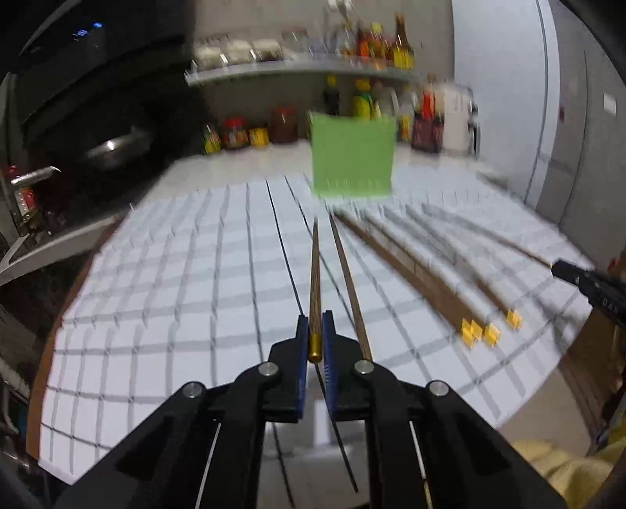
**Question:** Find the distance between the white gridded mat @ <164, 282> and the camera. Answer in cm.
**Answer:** ~23.8 centimetres.

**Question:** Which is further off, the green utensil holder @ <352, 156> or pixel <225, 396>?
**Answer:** The green utensil holder @ <352, 156>.

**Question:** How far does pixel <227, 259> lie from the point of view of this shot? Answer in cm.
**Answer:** ~26.9 centimetres.

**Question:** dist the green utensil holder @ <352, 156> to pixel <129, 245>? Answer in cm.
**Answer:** ~37.9 centimetres.

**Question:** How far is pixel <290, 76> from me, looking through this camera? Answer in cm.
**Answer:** ~64.7 centimetres.

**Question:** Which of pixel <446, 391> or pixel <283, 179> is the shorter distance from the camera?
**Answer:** Pixel <446, 391>.

